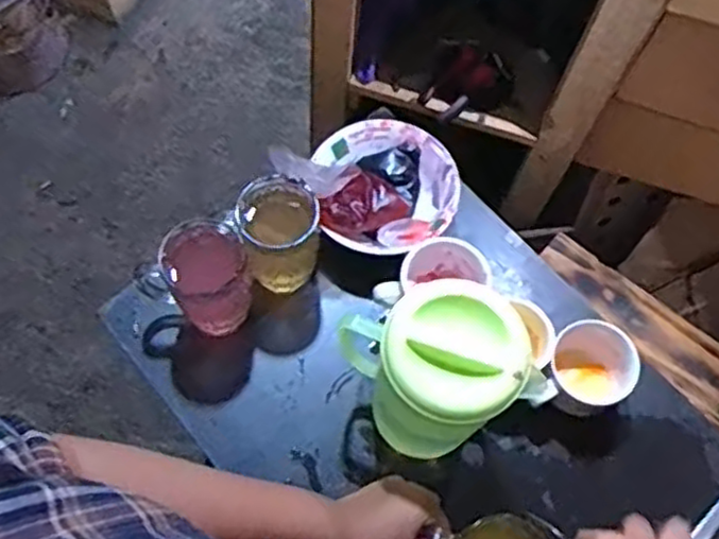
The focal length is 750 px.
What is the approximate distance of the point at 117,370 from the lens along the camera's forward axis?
58.42 inches

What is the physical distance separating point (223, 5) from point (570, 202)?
3.909ft

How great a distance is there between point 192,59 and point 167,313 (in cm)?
117.6

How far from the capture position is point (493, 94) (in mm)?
911

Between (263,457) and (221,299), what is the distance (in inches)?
6.49

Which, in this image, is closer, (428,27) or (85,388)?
(428,27)

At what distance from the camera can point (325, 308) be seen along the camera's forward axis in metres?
0.78

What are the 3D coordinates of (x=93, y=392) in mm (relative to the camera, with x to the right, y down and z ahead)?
(-523, 242, 1468)

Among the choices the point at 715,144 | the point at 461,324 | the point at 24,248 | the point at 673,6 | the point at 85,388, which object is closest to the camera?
the point at 461,324

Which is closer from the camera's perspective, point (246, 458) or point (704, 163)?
point (246, 458)

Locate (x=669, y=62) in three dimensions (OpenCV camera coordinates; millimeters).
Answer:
(310, -208, 746)

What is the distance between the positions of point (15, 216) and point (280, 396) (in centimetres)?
117.7

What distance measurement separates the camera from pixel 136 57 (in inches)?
70.42

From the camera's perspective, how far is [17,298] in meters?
1.55

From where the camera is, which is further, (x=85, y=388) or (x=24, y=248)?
(x=24, y=248)

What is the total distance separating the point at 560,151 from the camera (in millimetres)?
889

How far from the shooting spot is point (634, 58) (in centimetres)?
74.9

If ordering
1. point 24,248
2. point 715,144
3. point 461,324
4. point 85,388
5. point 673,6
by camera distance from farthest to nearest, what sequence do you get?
point 24,248 → point 85,388 → point 715,144 → point 673,6 → point 461,324

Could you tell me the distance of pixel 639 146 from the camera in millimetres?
962

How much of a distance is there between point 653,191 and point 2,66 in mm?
1439

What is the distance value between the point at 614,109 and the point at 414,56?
0.26 m

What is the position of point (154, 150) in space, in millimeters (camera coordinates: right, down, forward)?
(-470, -274, 1707)

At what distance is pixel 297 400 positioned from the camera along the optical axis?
2.404 ft
